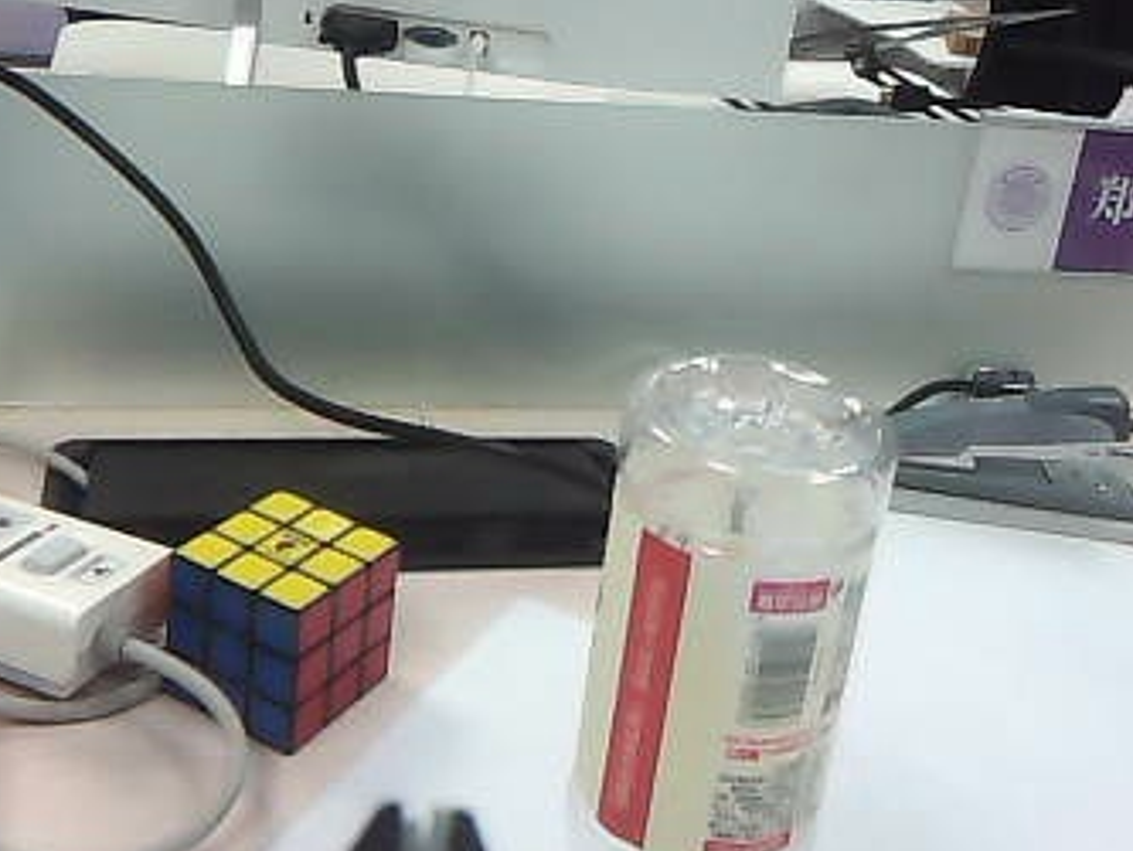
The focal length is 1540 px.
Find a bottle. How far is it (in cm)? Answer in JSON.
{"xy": [753, 491], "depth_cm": 34.5}
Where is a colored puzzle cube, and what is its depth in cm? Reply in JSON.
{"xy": [284, 587], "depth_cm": 52.1}
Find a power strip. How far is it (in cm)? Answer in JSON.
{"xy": [18, 587], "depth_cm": 52.7}
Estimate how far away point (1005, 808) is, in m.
0.546
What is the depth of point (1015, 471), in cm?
75.6
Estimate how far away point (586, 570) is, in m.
0.659
